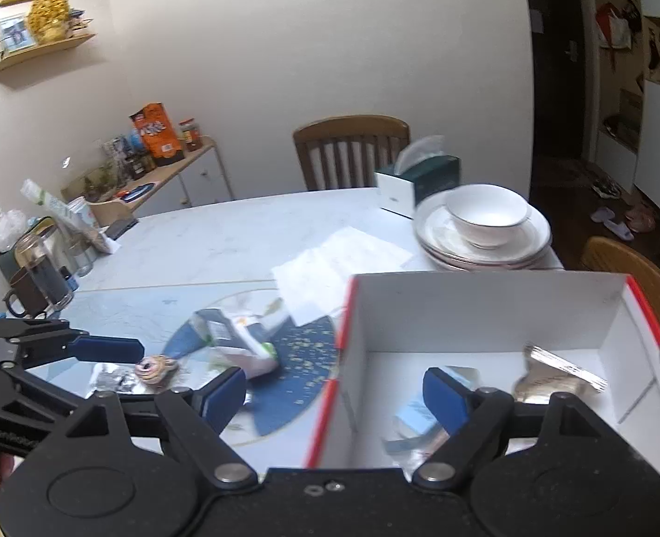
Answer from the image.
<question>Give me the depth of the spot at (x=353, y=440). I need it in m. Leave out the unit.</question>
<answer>0.285</answer>
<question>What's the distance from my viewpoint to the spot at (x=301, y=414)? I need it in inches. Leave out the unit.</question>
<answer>12.9</answer>
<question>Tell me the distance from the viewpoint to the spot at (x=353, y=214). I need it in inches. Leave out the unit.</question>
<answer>25.1</answer>
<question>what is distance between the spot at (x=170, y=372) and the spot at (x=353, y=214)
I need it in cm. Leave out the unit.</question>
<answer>41.5</answer>
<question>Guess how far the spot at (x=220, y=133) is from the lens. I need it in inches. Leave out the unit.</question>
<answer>52.7</answer>
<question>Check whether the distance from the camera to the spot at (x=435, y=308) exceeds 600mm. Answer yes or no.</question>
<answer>No</answer>
